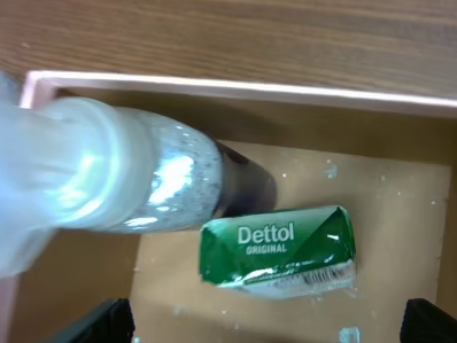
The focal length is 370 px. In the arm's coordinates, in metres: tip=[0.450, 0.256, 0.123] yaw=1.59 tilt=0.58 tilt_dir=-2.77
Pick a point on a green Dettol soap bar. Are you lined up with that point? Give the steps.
Green Dettol soap bar: pixel (278, 255)
Spot straight below the gripper: (288, 291)
Offset right in the picture ≈ -0.003 m
Offset up in the picture ≈ 0.014 m
Picture right, in the arm's axes = (cos(yaw), sin(yaw)) = (cos(1.59), sin(1.59)) = (-0.019, 1.000)
Picture up, in the arm's axes = (-sin(yaw), cos(yaw)) = (-1.000, -0.019)
Move = offset right * picture right + offset up * picture up = -0.003 * (-0.019, 1.000) + 0.014 * (-1.000, -0.019) = (-0.014, -0.003) m
Target = tip + move = (0.450, 0.256) + (-0.014, -0.003) = (0.436, 0.253) m
Length of the move = sqrt((-0.014)^2 + (-0.003)^2) = 0.014 m
Lined up (within 0.02 m)? 0.014 < 0.02, so yes
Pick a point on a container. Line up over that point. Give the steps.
Container: pixel (433, 238)
Spot straight below the gripper: (288, 291)
Offset right in the picture ≈ 0.068 m
Offset up in the picture ≈ 0.019 m
Picture right, in the arm's axes = (cos(yaw), sin(yaw)) = (cos(1.59), sin(1.59)) = (-0.019, 1.000)
Picture up, in the arm's axes = (-sin(yaw), cos(yaw)) = (-1.000, -0.019)
Move = offset right * picture right + offset up * picture up = 0.068 * (-0.019, 1.000) + 0.019 * (-1.000, -0.019) = (-0.020, 0.068) m
Target = tip + move = (0.450, 0.256) + (-0.020, 0.068) = (0.430, 0.324) m
Length of the move = sqrt((-0.020)^2 + 0.068^2) = 0.071 m
Lined up before moving (within 0.02 m)? 0.071 >= 0.02, so no
